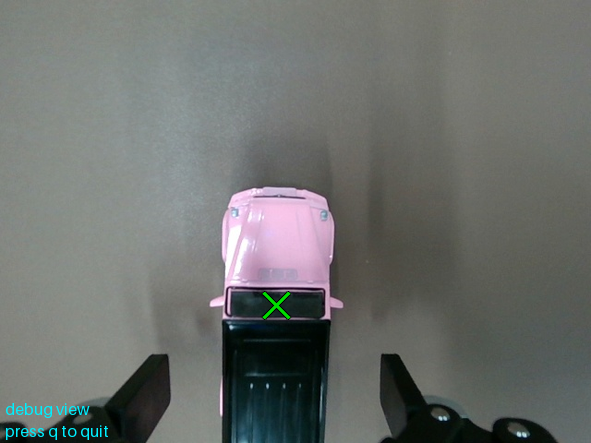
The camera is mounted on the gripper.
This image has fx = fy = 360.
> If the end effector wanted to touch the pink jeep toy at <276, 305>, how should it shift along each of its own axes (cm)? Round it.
0 cm right / 3 cm up / 1 cm back
